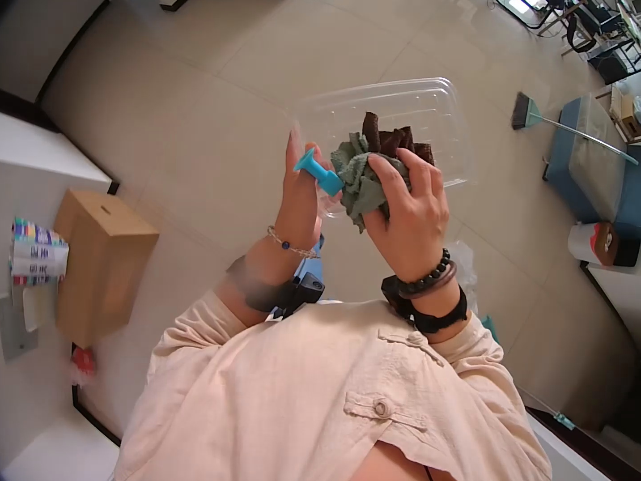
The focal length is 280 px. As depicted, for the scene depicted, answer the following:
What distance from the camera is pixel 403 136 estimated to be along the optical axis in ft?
0.85

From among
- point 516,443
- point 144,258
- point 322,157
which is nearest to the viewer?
point 516,443

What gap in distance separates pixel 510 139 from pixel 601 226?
0.75m

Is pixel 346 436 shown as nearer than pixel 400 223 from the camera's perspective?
Yes

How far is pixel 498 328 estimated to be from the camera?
4.284 ft

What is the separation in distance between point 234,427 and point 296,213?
207 mm

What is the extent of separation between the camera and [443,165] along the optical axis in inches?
11.78

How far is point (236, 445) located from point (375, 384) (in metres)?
0.12

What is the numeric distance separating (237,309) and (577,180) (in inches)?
63.28

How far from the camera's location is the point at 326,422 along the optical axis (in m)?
0.17

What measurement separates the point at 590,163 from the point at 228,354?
1.66m

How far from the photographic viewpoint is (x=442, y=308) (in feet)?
0.93

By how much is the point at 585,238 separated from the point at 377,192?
1.81 m

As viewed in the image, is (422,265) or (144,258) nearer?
(422,265)

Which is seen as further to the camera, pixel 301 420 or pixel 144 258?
pixel 144 258

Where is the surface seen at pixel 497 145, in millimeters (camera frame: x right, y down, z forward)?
(966, -546, 1227)

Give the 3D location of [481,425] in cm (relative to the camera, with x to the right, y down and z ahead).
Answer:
(14.0, 16.9, 17.4)

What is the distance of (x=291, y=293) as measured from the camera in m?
0.32

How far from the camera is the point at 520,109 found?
1121 millimetres

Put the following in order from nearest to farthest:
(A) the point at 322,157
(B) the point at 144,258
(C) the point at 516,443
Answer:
(C) the point at 516,443
(A) the point at 322,157
(B) the point at 144,258

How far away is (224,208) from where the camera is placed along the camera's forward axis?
1.43m

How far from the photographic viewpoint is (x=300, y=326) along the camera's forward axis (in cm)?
24.3

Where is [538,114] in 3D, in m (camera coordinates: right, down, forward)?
(1.203, -0.743, 1.067)
